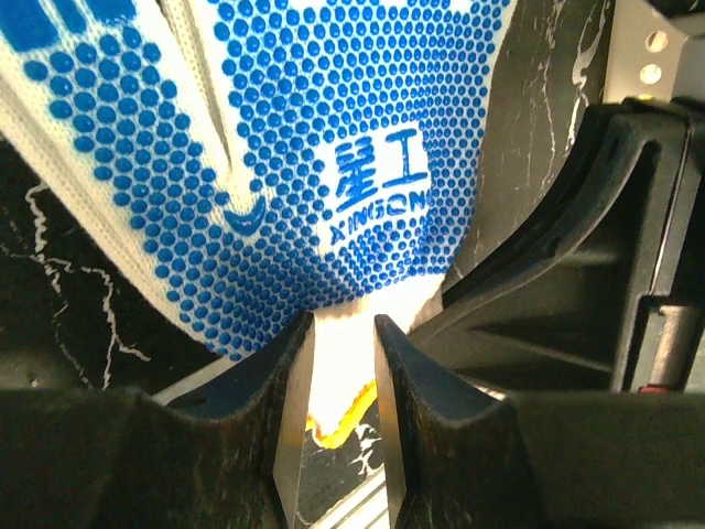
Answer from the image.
**Answer this for the image: the surface at (494, 52) closer to the camera than the dotted palm seen at (331, 132)? Return a boolean.**
false

**In the actual world, the dotted palm seen at (331, 132) is how far from the surface at (85, 310)? Answer in centimetres.**
It comes to 7.9 cm.

**Compute the depth of the surface at (564, 101) in camera coordinates. Answer in centimetres.**
I'd say 21.4 cm.

**Depth check: which is nearer the camera, the surface at (540, 450) or the surface at (392, 352)?**
Should be the surface at (540, 450).

**What's the depth of the surface at (107, 55) in this frame? Answer in centimetres.**
Estimated at 7.9 cm.

**What's the camera's distance to the surface at (117, 236)? Answer in centimetres.**
Estimated at 9.8 cm.

